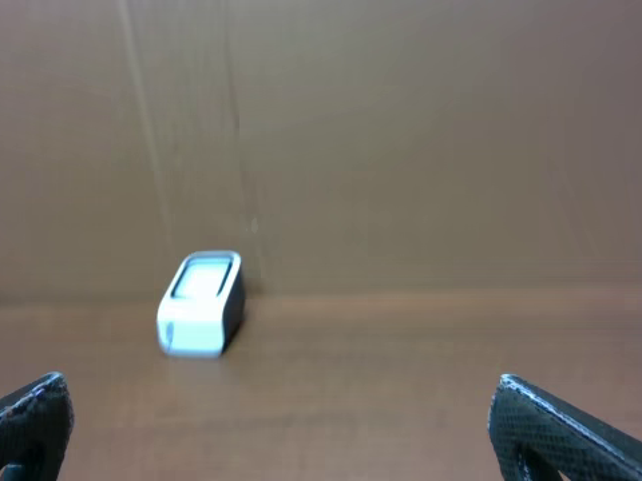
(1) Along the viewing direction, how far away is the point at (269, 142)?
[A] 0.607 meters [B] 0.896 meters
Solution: A
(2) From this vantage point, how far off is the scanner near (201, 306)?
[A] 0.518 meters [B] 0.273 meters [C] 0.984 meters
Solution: A
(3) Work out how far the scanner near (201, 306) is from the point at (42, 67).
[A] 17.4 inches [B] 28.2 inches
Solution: A
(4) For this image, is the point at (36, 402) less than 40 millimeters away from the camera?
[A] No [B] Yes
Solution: A
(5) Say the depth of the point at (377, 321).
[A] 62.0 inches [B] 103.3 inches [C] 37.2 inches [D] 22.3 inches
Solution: D
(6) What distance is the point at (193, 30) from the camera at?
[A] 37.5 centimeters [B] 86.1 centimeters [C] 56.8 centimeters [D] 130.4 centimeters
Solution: C
